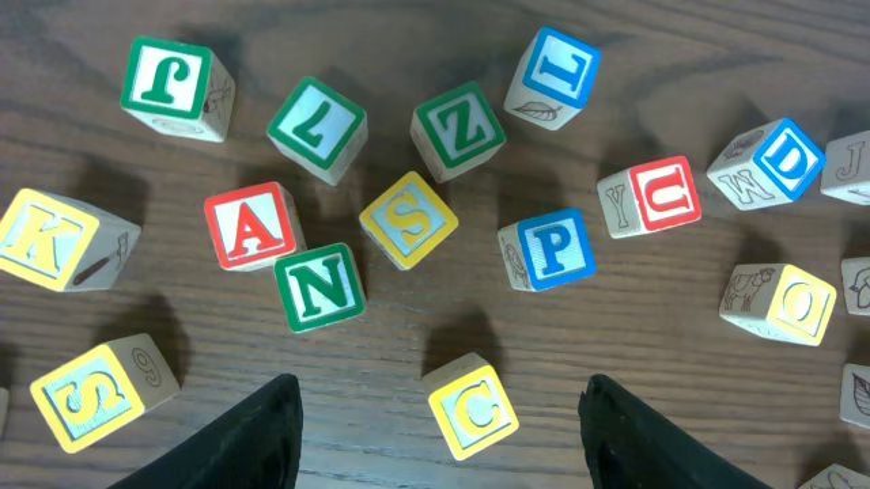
- If the green block at pixel (x=316, y=273) were exchanged with the yellow-faced cube at pixel (x=469, y=402), would the green block at pixel (x=316, y=273) have to travel rightward in the camera's view?
= yes
- Sliding a ruler held flat across the picture from its bottom edge upward, which of the yellow-faced cube at pixel (x=469, y=402) or the yellow block at pixel (x=409, y=219) does the ruler reach first?
= the yellow-faced cube
- If I tell a helper to swap the green block at pixel (x=316, y=273) with the yellow-faced cube at pixel (x=469, y=402), in which direction would they carry the yellow-faced cube at pixel (x=469, y=402) across the image, right or left?
= left
- If your eyes travel up the frame, which of the yellow-faced cube at pixel (x=469, y=402) or the green block at pixel (x=316, y=273) is the final one they meet?
= the green block
- To push the yellow block at pixel (x=409, y=219) toward the blue-edged cube at pixel (x=545, y=242), which side of the yellow block at pixel (x=409, y=219) does my hand go on, right or left, from the camera's view?
= left
